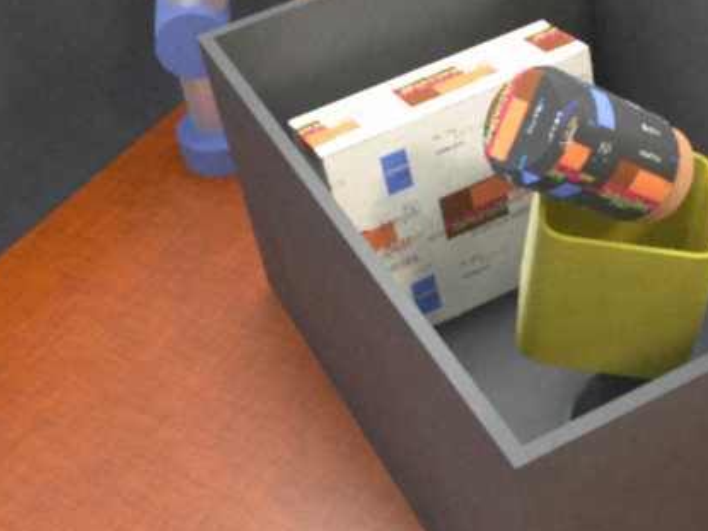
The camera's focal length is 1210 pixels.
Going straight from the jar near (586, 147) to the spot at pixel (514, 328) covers 10.4 inches.
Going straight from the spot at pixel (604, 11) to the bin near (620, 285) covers 12.2 inches.
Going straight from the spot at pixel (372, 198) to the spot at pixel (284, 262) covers 3.2 inches.
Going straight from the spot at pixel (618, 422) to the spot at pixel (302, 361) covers 15.1 inches.
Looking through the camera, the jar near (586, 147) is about 23.6 inches away.
